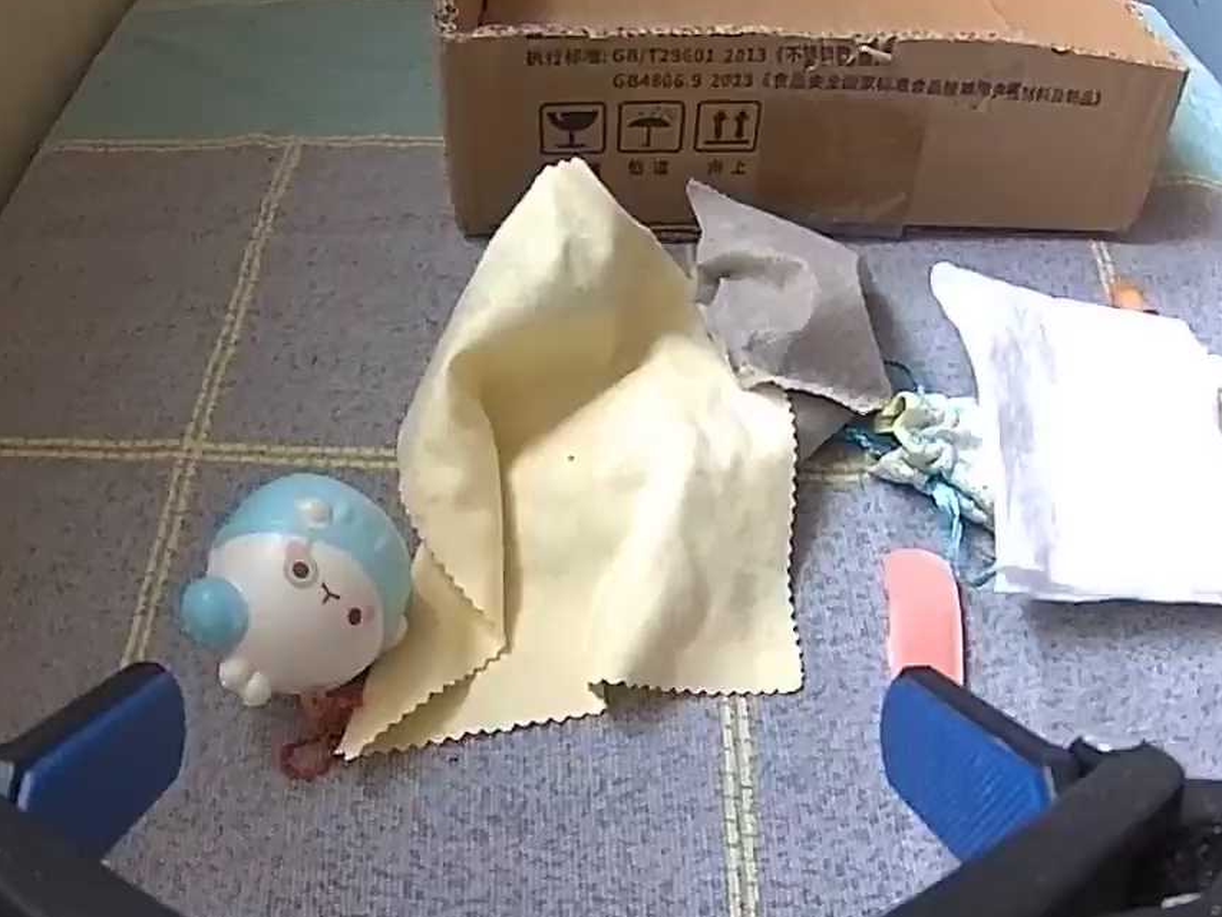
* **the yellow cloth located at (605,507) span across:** 101 mm
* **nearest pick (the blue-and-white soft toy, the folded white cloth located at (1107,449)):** the blue-and-white soft toy
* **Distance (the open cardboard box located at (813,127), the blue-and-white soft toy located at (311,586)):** 212 mm
